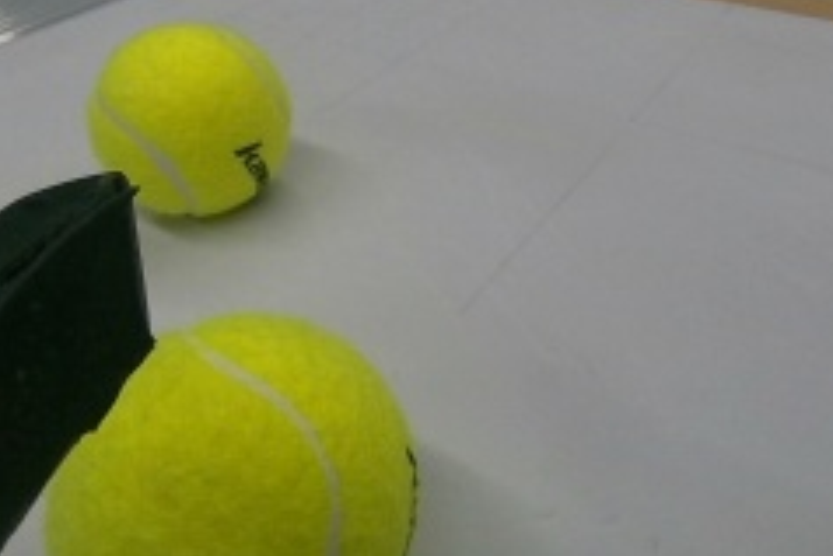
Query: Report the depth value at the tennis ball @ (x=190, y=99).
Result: approximately 0.236m
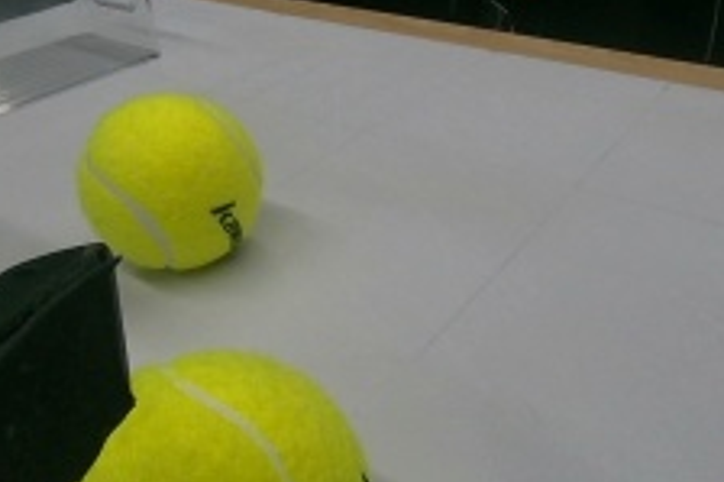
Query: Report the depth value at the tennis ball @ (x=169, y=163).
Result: approximately 0.239m
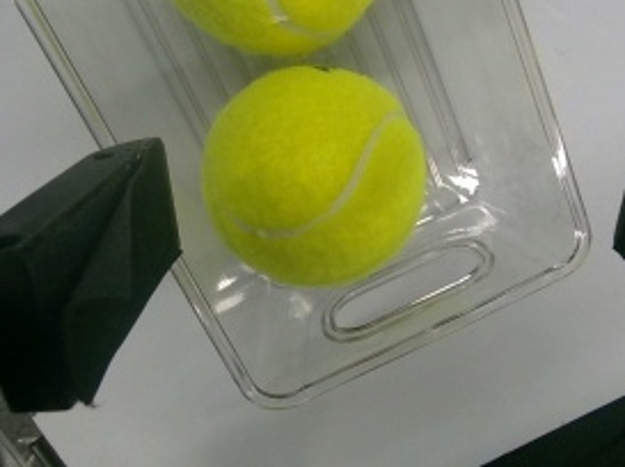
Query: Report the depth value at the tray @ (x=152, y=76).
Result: approximately 0.173m
